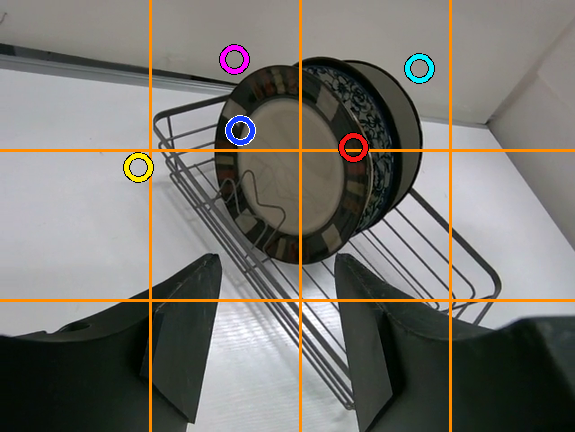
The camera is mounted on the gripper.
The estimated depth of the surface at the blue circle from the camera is 43 centimeters.
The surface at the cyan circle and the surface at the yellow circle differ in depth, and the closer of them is the surface at the yellow circle.
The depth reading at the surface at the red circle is 34 centimeters.
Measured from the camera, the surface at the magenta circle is 63 centimeters away.
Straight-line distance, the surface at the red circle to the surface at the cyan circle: 51 centimeters.
